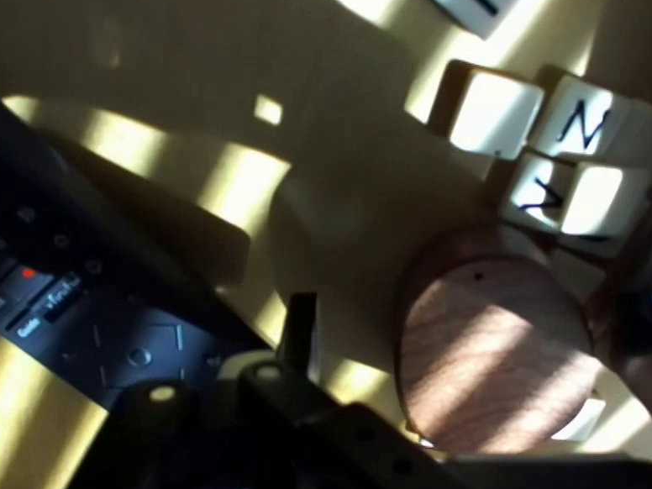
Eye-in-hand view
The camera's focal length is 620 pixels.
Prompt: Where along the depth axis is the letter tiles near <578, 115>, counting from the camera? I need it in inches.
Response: Roughly 5.8 in

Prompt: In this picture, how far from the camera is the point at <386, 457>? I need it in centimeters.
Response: Roughly 8.7 cm

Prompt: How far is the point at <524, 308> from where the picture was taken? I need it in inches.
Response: Roughly 6.0 in

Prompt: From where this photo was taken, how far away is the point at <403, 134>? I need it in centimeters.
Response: Roughly 15.2 cm

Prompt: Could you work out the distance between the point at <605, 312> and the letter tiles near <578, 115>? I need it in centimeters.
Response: Roughly 5.6 cm

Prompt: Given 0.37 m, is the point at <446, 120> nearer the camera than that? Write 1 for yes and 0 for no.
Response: 1

